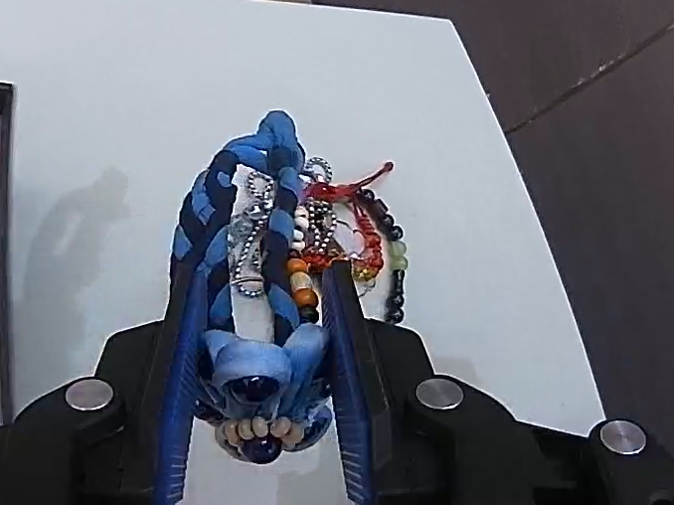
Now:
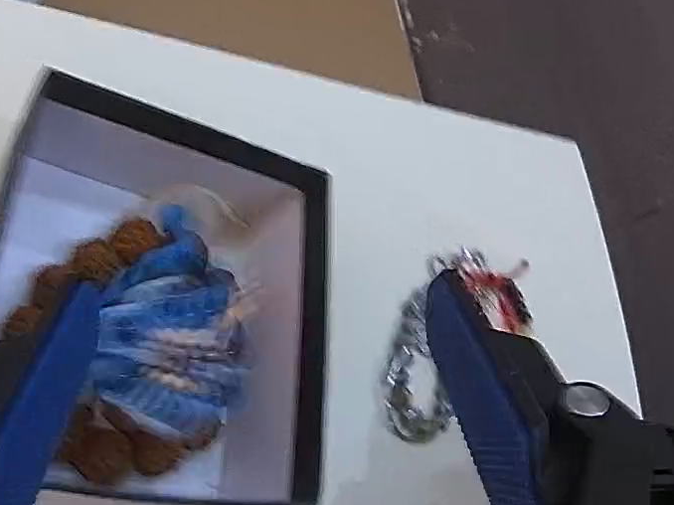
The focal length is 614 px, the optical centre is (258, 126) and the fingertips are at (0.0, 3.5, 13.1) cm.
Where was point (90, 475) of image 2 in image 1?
out of view
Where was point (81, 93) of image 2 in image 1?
out of view
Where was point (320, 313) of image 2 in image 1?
[4, 261]
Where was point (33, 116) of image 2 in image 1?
out of view
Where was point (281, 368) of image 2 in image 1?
out of view
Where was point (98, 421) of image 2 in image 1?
out of view
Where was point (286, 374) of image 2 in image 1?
out of view
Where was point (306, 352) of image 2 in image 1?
out of view
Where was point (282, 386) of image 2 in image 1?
out of view
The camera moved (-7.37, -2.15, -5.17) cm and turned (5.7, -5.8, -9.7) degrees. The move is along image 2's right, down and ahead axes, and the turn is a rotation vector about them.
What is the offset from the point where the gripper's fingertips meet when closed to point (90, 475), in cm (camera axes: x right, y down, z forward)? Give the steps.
Same point in image 1: out of view, so can't triangulate
Estimated depth ~ 16.5 cm
Right of the camera ~ -5.3 cm
Down from the camera ~ 11.0 cm
Offset = (right, down, depth) - fingertips = (-5.3, 11.0, 16.5) - (0.0, 3.5, 13.1) = (-5.3, 7.5, 3.4) cm
If I closed now, would that point be between the fingertips? no
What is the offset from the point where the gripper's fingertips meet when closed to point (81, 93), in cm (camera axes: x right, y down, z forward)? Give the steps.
Same point in image 1: out of view, so can't triangulate
Estimated depth ~ 18.3 cm
Right of the camera ~ -5.5 cm
Down from the camera ~ -1.0 cm
Offset = (right, down, depth) - fingertips = (-5.5, -1.0, 18.3) - (0.0, 3.5, 13.1) = (-5.5, -4.5, 5.2) cm
If I closed now, would that point be between the fingertips? no
